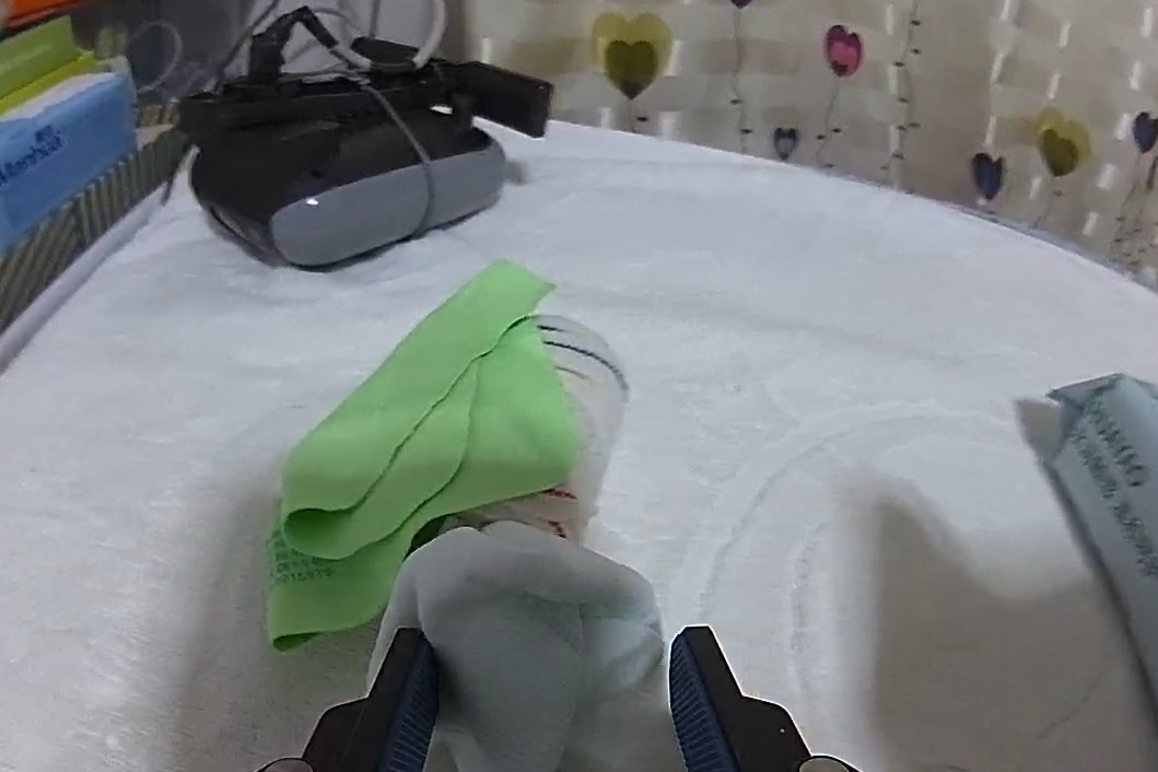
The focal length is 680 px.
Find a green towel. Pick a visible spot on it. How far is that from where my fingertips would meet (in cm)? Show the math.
Where the fingertips would meet: pixel (548, 647), depth ≈ 13.1 cm
Green towel: pixel (463, 422), depth ≈ 14.6 cm
Forward = object depth - fingertip depth = 14.6 - 13.1 = 1.5 cm
Right of the fingertips ≈ -1.9 cm
Down from the fingertips ≈ -4.6 cm
Straight-line distance = √(forward² + right² + down²) = √(1.5² + (-1.9)² + (-4.6)²) = 5.2 cm
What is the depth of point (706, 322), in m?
0.26
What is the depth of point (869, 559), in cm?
18.2
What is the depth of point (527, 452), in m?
0.14
